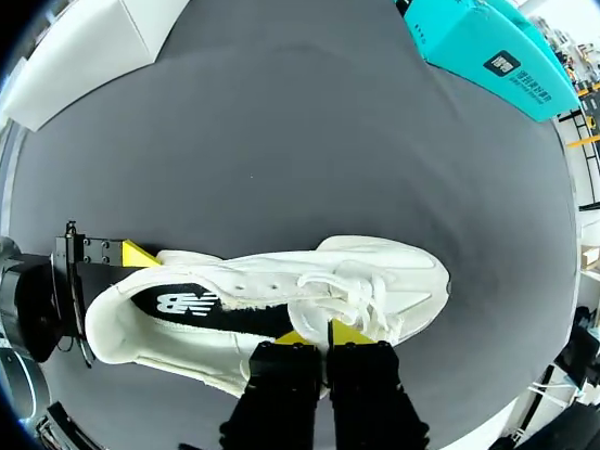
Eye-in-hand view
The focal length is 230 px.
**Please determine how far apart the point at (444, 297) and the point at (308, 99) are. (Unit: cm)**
23.9 centimeters

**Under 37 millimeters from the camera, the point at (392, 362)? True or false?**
false

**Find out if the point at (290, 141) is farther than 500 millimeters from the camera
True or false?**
false

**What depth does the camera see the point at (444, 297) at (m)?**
0.160 meters

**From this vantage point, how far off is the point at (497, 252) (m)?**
0.232 meters

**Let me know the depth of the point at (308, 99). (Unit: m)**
0.221 meters

